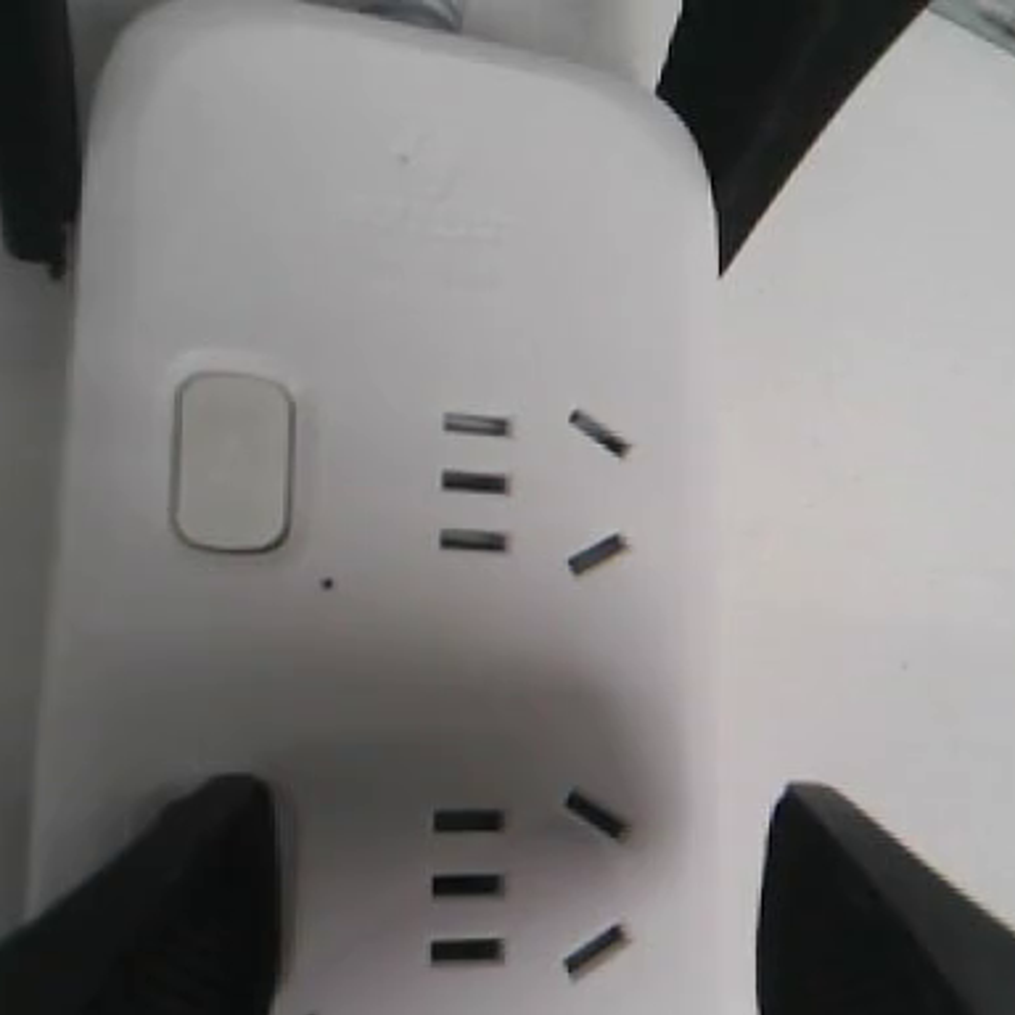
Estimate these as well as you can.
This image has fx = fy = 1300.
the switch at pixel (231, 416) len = 17 millimetres
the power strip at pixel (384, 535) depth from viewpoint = 133 millimetres
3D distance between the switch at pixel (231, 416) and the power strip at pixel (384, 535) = 19 millimetres
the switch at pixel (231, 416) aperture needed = 11 millimetres
